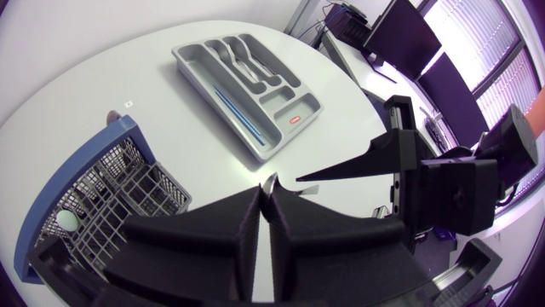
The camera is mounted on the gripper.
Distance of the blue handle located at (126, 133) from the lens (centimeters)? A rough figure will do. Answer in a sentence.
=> The distance between the camera and the blue handle located at (126, 133) comes out to 13 centimeters.
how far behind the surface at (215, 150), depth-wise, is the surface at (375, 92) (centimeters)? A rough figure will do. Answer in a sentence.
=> From the viewpoint, the surface at (375, 92) is farther than the surface at (215, 150) by approximately 50 centimeters.
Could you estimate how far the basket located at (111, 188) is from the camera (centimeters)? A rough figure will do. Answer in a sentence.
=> The distance between the camera and the basket located at (111, 188) comes out to 17 centimeters.
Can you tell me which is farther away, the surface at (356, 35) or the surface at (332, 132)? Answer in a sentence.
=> Out of the surface at (356, 35) and the surface at (332, 132), the one further from the camera is the surface at (356, 35).
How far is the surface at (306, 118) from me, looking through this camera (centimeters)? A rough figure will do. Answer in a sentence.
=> The z-distance from the camera to the surface at (306, 118) is 53 centimeters.
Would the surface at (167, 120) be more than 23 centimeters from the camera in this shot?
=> Yes.
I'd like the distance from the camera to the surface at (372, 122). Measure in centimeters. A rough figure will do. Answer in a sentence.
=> The distance from the camera to the surface at (372, 122) is 69 centimeters.
